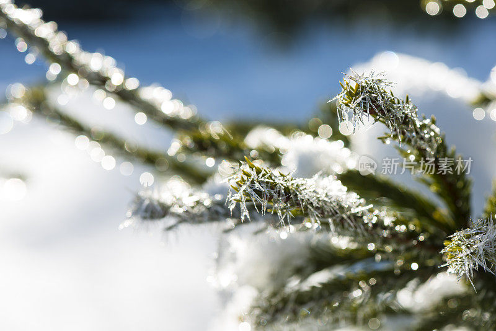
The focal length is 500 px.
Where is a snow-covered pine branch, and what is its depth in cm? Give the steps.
Pixel: (407, 137)
Opposite edges: (349, 76), (469, 217)
Size in pixels = √((469 - 349)² + (217 - 76)²) = 185 px
Real size ≈ 8.5 cm
Distance from the camera = focal length · real size / size in pixels = 500 · 8.5 / 185 = 23.0 cm
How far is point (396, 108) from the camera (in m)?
0.215
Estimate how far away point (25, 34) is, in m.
0.339
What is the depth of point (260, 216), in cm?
24.3
